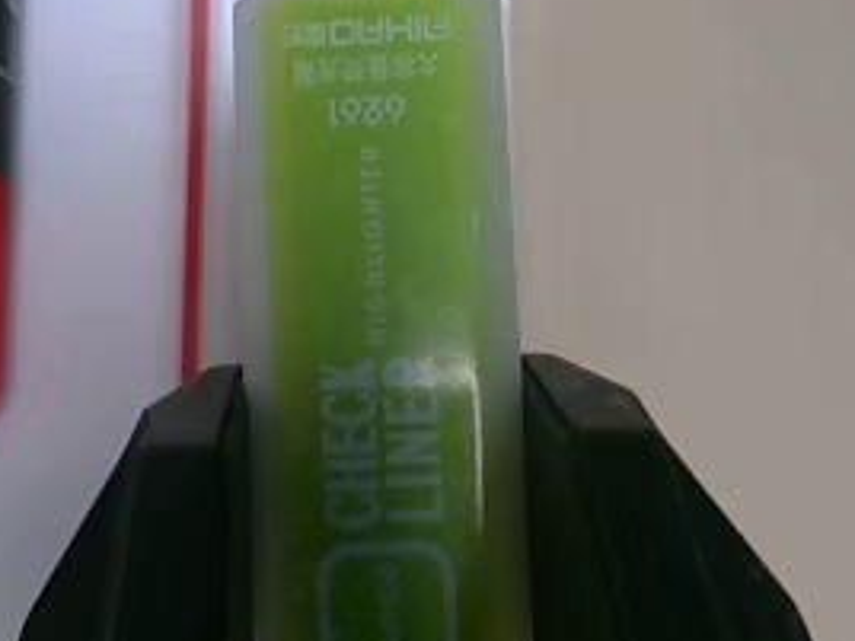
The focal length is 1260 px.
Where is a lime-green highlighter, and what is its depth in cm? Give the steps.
Location: (381, 301)
Endpoints: (252, 425), (517, 408)
Span in pixels = sqrt((517 - 252)^2 + (425 - 408)^2) = 266 px
Physical span ≈ 2.3 cm
Depth = focal length * physical span / span in pixels = 1260 * 2.3 / 266 = 10.9 cm
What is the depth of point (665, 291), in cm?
15.7
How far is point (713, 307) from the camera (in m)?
0.156
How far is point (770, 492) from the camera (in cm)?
15.2
